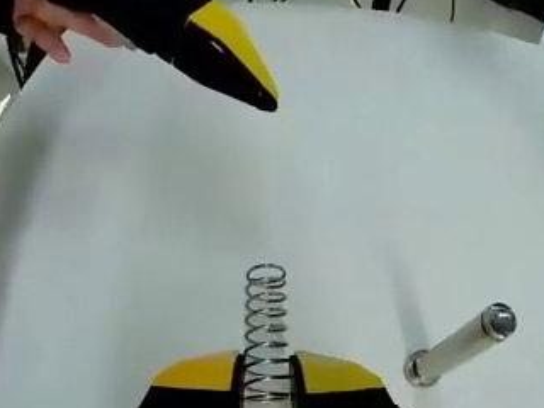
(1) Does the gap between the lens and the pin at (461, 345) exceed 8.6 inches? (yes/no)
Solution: No.
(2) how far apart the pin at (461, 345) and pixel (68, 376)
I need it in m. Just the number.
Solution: 0.148
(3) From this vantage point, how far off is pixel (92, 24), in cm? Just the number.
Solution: 14.0
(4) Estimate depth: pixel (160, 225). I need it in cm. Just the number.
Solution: 17.1
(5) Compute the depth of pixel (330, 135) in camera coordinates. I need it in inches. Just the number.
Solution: 9.0
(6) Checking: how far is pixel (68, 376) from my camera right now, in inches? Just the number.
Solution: 4.6
